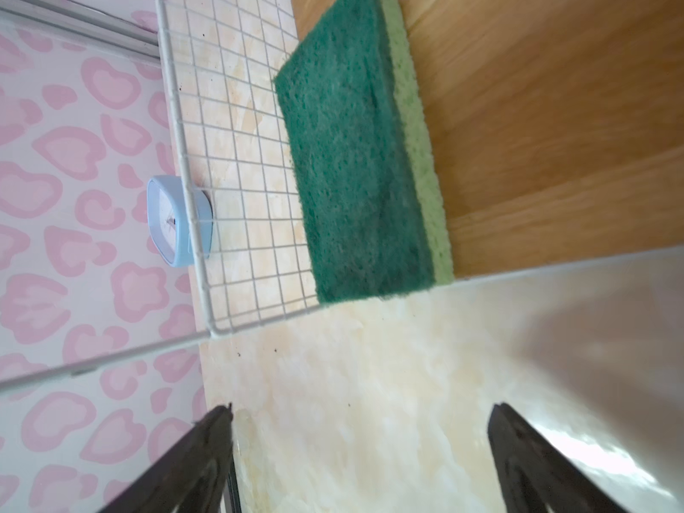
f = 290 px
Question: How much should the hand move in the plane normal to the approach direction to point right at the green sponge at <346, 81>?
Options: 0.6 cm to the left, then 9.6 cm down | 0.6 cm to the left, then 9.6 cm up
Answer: 0.6 cm to the left, then 9.6 cm up

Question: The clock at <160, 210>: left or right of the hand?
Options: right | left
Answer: left

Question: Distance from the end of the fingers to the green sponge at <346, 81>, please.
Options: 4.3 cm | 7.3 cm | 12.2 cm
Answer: 12.2 cm

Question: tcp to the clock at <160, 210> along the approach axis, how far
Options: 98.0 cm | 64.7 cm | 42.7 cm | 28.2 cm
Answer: 28.2 cm

